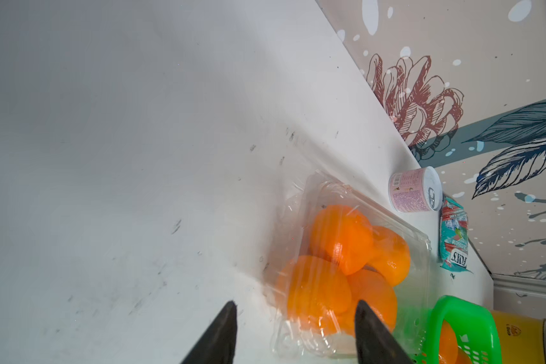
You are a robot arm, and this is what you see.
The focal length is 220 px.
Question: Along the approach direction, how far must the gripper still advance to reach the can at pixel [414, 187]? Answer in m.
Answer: 0.267 m along the approach axis.

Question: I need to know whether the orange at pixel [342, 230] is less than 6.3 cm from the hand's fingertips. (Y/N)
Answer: N

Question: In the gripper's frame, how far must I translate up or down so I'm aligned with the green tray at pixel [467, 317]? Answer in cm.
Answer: Go 23.6 cm down.

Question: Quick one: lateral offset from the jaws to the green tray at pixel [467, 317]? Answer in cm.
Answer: Something like 27.3 cm to the right.

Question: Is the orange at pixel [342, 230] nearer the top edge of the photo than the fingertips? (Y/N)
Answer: Y.

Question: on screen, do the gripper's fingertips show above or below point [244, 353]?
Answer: In the frame, the gripper's fingertips are above point [244, 353].

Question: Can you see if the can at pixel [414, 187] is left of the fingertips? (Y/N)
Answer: N

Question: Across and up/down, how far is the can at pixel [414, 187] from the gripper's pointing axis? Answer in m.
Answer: Shift 0.205 m to the right and 0.078 m down.

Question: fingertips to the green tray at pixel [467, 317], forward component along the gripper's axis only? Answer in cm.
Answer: Close to 15.5 cm.

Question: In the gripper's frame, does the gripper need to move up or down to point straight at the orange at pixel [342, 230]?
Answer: It's down.

